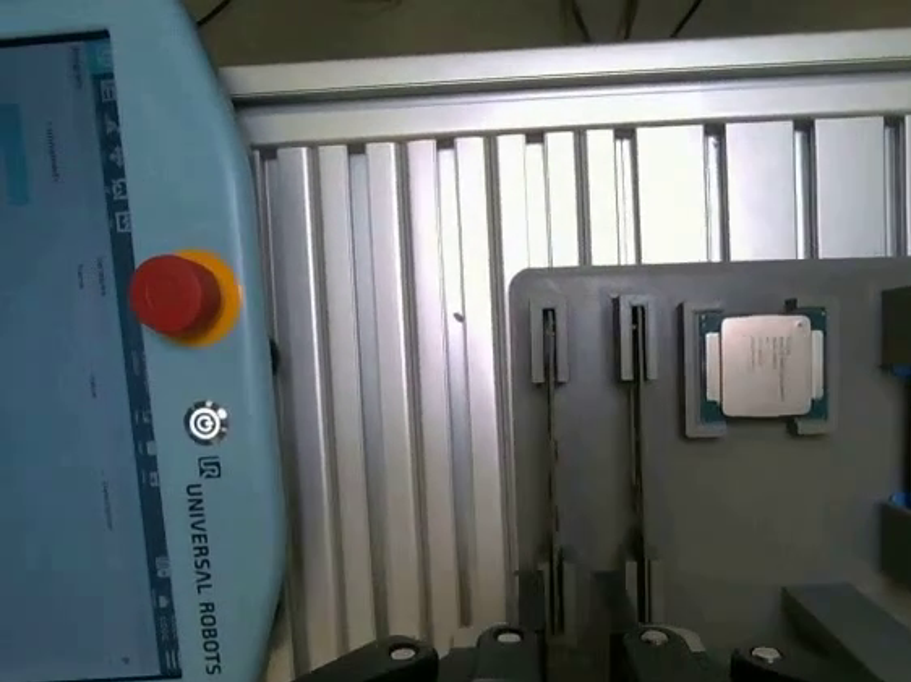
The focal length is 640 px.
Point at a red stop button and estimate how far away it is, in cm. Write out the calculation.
Pixel: (174, 292)
Endpoints: (175, 255), (175, 336)
Size in the image = 336 − 255 = 81 px
Real size ≈ 2.9 cm
Distance = focal length × real size / size in the image = 640 × 2.9 / 81 = 22.9 cm
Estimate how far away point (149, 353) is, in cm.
25.2
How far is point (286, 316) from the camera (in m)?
0.293
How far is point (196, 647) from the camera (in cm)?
26.0
